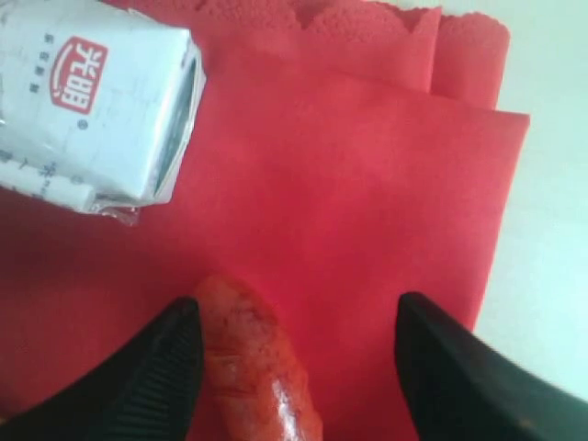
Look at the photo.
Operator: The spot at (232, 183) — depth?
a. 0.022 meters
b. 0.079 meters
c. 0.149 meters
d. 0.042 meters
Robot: c.
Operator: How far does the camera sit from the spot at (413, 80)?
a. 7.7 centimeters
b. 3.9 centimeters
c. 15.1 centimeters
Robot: c.
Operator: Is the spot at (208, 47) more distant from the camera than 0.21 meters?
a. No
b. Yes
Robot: a.
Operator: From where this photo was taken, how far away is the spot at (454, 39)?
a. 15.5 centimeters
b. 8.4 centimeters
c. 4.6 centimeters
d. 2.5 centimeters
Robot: a.
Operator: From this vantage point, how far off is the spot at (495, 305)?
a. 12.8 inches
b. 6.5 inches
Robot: b.
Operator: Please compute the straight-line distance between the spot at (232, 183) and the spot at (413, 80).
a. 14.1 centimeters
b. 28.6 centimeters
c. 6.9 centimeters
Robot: c.
